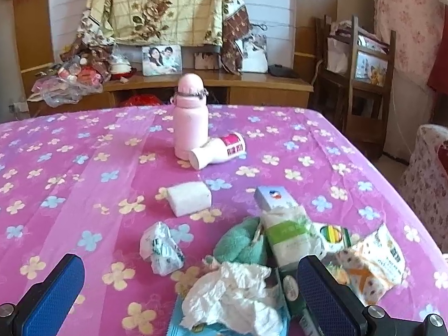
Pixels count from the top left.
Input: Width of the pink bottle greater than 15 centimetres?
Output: no
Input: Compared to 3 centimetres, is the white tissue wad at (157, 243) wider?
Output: yes
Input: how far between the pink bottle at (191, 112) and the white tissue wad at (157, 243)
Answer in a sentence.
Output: The distance separating the pink bottle at (191, 112) and the white tissue wad at (157, 243) is roughly 26.3 centimetres.
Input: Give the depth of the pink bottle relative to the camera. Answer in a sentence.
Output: The pink bottle appears at a camera distance of 44.8 centimetres.
